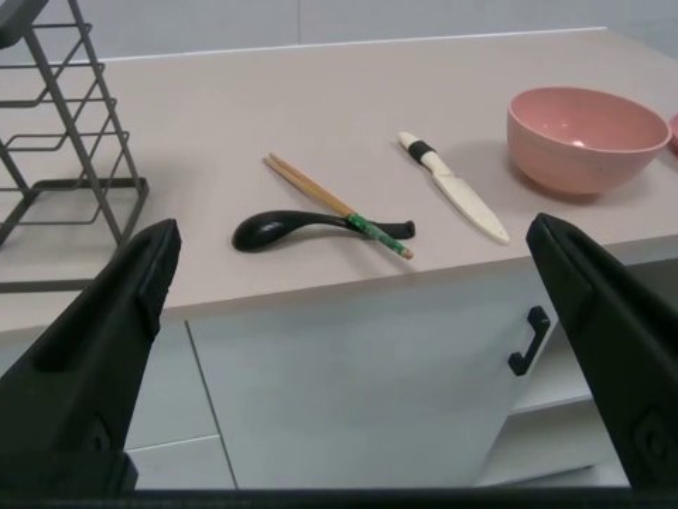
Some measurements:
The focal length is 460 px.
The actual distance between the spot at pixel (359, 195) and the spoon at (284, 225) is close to 11 centimetres.
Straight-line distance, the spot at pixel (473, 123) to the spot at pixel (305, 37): 39 centimetres.
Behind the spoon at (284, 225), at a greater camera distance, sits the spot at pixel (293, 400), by 10 centimetres.
